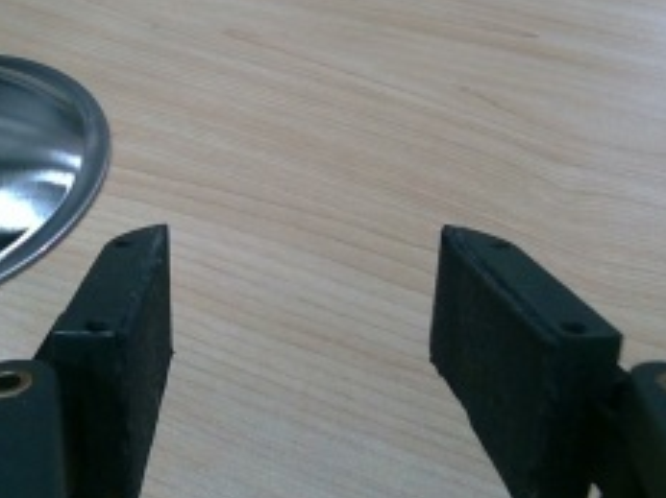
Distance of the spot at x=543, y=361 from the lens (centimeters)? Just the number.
7.7

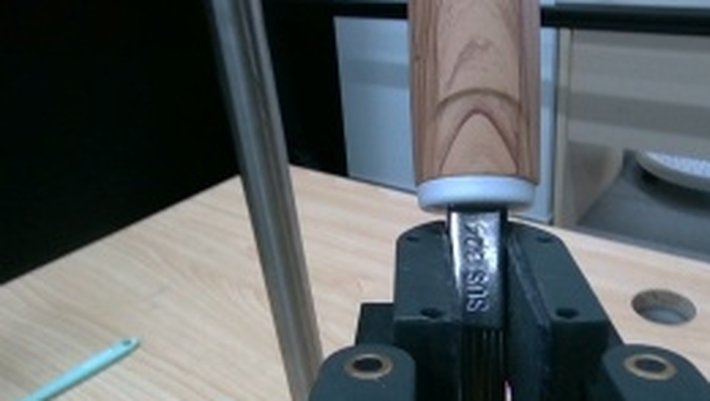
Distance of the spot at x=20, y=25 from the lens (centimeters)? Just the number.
143.0

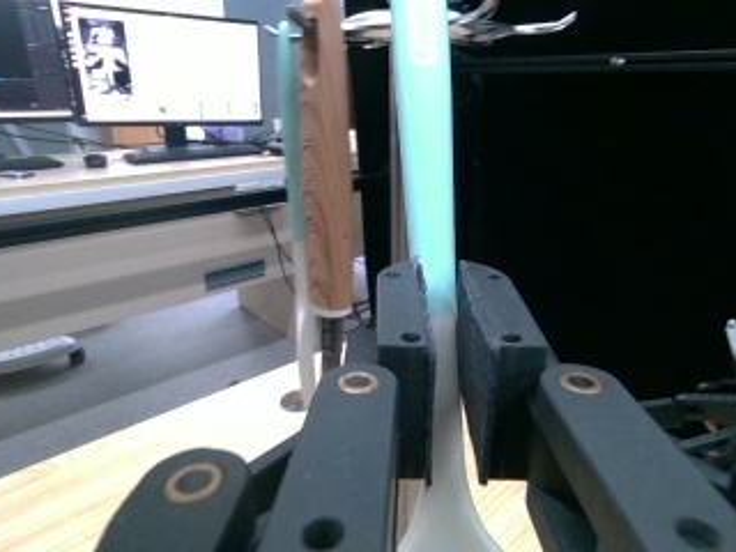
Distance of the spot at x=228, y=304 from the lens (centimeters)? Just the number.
232.5

